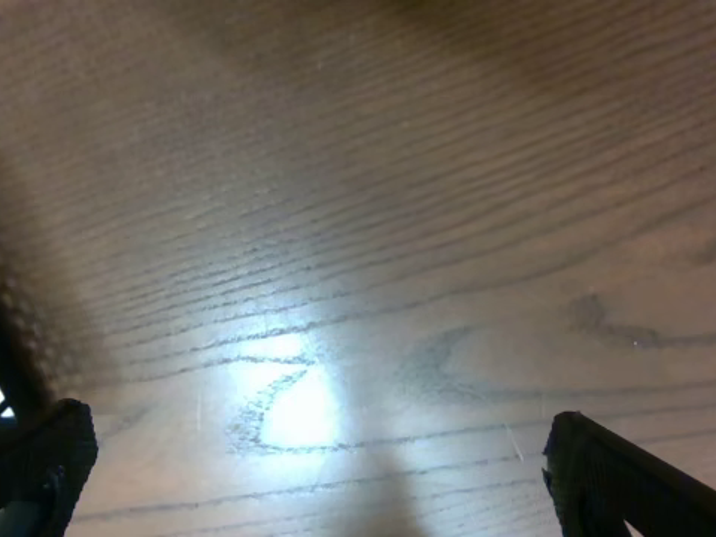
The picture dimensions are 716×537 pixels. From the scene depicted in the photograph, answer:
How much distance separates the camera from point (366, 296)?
0.217m

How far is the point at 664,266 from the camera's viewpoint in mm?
217

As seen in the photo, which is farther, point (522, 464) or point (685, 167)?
point (522, 464)

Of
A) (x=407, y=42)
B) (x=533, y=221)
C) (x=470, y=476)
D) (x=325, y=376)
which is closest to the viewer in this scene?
(x=407, y=42)

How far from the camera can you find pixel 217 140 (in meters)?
0.194

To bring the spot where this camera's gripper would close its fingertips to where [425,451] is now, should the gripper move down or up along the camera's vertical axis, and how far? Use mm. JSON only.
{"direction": "down", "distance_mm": 56}

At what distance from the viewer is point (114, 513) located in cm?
25.3

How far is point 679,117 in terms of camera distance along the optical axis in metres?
0.197

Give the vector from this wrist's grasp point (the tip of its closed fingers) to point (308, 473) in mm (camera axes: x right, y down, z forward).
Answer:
(-17, 71, 152)

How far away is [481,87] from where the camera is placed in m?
0.191

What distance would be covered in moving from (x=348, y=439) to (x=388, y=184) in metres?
0.127

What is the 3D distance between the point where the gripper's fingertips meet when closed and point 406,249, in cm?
12.7

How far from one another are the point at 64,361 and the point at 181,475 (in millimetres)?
83

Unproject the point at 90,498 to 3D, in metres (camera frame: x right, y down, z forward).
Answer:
(-0.145, 0.125, 0.250)

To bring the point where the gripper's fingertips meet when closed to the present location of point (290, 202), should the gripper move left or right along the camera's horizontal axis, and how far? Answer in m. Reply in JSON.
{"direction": "left", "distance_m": 0.020}

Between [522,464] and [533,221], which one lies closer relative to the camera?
[533,221]

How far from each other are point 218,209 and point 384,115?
79 millimetres

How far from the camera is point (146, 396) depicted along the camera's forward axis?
23.1 cm

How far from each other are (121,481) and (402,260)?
0.618ft

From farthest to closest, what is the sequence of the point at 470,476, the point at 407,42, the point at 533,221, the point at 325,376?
the point at 470,476, the point at 325,376, the point at 533,221, the point at 407,42

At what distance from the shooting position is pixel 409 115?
0.194 m

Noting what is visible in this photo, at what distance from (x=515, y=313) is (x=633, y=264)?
0.053m

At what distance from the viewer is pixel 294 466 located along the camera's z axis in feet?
0.805

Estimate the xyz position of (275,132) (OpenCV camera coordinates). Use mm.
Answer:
(-34, -55, 194)

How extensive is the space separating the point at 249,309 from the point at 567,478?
155mm

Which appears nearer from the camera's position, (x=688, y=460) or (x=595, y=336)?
(x=595, y=336)

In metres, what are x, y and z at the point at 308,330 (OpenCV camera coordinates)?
(-0.023, 0.028, 0.222)
